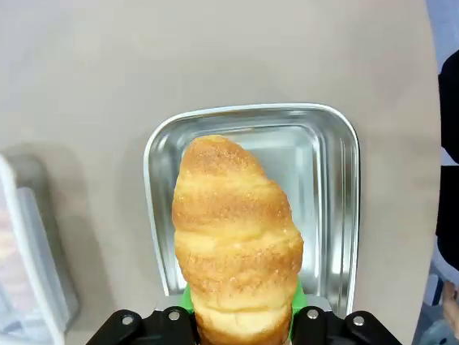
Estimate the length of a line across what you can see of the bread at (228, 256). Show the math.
Actual size ≈ 4.6 cm
Endpoints: (178, 261), (302, 251)
Size in the image = sqrt((302 - 178)^2 + (261 - 251)^2) = 124 px
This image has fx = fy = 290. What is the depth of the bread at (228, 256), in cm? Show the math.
Depth = focal length * actual size / size in the image = 290 * 4.6 / 124 = 10.8 cm
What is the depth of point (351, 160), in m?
0.17
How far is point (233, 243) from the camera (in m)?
0.10
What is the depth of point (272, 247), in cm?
9.9
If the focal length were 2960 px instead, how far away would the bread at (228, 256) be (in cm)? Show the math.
Depth = focal length * actual size / size in the image = 2960 * 4.6 / 124 = 109.8 cm
